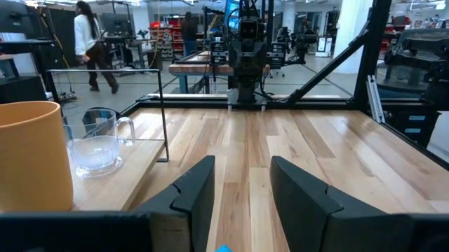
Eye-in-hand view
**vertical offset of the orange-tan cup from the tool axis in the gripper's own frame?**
0.08 meters down

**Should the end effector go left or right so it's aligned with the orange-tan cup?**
left

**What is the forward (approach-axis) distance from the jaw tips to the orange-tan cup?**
approximately 0.09 meters

